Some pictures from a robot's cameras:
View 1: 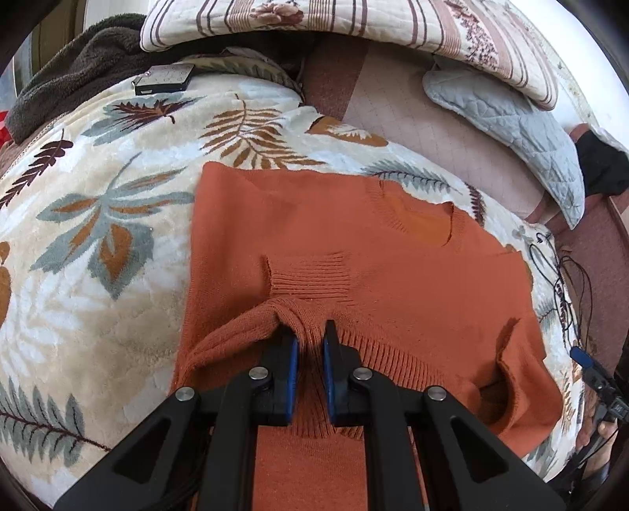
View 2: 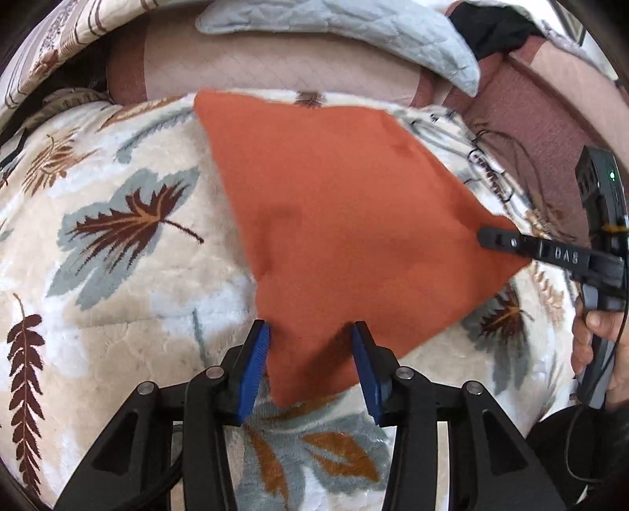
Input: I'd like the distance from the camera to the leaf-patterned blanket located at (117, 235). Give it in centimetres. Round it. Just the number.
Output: 15
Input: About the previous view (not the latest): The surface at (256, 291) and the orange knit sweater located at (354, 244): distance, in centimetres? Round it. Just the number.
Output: 9
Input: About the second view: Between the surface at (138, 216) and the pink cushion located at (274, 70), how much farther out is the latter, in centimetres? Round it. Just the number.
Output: 19
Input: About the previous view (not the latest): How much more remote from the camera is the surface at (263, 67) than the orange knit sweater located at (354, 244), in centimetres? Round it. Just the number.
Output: 12
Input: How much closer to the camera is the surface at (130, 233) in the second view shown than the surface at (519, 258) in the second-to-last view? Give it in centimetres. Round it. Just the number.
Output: 15
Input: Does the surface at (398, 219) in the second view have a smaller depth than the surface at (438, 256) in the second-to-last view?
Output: Yep.
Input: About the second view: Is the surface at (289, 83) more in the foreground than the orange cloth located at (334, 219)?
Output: Nope.
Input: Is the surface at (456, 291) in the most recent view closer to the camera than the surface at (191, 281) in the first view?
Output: Nope.
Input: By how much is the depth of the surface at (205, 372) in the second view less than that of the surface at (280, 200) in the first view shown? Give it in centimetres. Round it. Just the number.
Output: 13
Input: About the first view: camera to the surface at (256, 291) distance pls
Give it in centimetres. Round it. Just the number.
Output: 15
